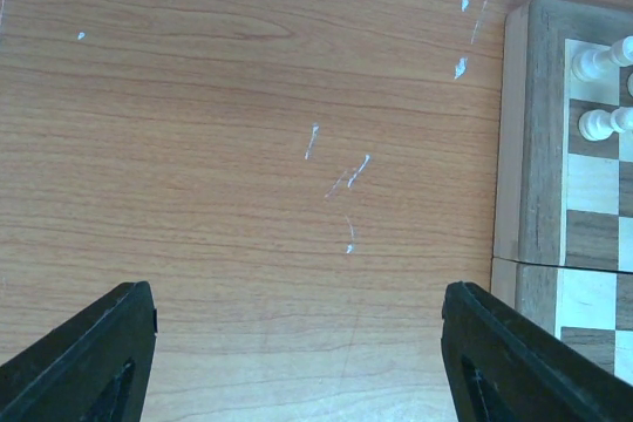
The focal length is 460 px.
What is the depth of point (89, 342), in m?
0.068
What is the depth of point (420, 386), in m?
0.239
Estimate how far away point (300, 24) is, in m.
0.251
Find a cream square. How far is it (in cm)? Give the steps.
Position in the image: (593, 177)
Opposite edges: (592, 157), (592, 211)
Span in the image = 211 - 157 = 54 px
Physical span ≈ 2.8 cm
Depth = focal length × physical span / span in the image = 460 × 2.8 / 54 = 23.9 cm
